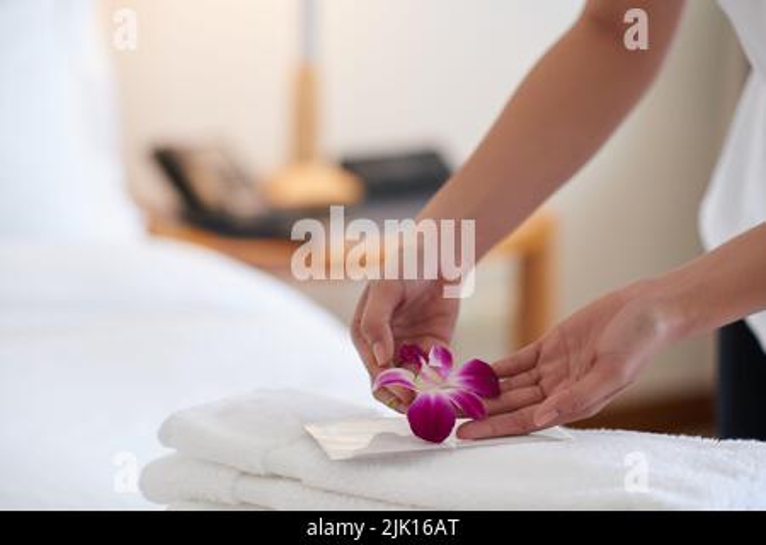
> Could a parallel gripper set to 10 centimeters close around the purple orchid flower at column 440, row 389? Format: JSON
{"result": true}
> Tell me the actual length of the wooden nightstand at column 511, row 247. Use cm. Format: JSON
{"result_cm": 51}
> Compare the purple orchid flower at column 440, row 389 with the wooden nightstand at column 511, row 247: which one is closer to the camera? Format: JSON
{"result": "purple orchid flower"}
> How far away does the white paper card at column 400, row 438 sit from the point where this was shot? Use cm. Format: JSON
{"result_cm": 120}
